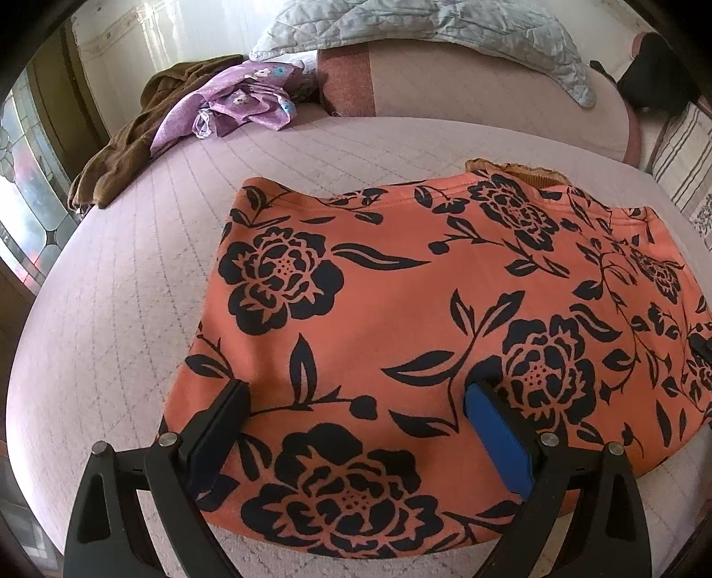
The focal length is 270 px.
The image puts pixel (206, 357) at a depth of 121 mm.
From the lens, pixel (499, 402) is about 87 mm away.
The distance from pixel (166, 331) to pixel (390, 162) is 270 mm.
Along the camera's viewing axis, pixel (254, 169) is 286 mm out.
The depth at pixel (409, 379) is 110 mm.
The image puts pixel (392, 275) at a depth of 135 mm.
